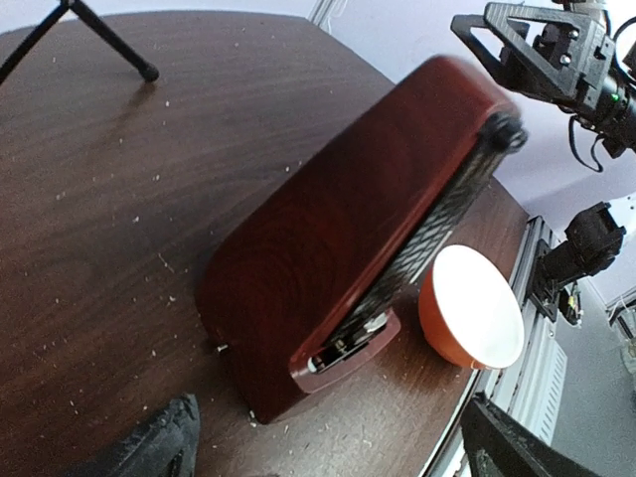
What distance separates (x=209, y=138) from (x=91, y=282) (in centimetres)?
18.3

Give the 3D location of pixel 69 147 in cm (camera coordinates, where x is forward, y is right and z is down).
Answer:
(22.2, -22.5, -8.8)

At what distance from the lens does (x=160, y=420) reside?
7.5 centimetres

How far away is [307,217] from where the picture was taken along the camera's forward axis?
12.2cm

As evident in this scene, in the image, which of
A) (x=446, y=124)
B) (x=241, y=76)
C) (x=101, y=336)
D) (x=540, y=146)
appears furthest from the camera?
(x=540, y=146)

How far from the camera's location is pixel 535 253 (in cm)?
50.4

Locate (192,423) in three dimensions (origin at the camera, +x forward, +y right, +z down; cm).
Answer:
(9.0, -4.3, 5.6)

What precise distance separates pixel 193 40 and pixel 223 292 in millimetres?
434

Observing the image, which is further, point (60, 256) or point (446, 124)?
point (60, 256)

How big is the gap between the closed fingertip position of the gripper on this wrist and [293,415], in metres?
0.115

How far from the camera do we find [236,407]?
7.26 inches

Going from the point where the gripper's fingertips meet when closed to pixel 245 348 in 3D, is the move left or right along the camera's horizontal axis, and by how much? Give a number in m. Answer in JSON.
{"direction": "left", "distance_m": 0.045}

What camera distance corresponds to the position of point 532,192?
24.62 inches

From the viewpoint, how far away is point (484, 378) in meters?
0.289

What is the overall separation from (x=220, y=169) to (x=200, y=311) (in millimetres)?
141

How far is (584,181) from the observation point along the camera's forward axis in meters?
0.545

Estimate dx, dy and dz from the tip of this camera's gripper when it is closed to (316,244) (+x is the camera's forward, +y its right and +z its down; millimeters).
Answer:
(27, -5, -53)

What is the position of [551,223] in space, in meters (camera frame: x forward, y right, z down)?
(0.625, 0.494, -0.055)

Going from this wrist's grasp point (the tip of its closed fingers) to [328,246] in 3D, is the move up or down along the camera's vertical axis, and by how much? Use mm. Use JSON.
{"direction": "up", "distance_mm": 53}

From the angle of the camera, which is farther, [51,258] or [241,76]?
[241,76]

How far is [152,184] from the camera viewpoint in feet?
0.806

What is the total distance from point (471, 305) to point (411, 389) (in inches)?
4.22

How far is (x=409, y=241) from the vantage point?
10.8 cm

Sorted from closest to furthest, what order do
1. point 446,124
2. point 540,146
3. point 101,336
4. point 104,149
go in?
1. point 446,124
2. point 101,336
3. point 104,149
4. point 540,146

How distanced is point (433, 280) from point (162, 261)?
0.657 feet

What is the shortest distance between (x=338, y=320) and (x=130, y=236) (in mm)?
172

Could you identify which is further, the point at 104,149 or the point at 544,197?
the point at 544,197
